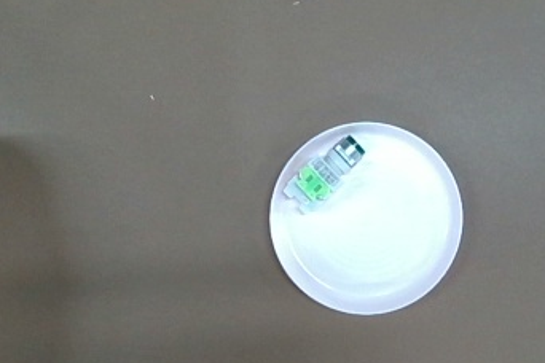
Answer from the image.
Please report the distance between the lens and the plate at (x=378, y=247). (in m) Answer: About 0.607m
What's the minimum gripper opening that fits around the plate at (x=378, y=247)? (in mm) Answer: About 186mm
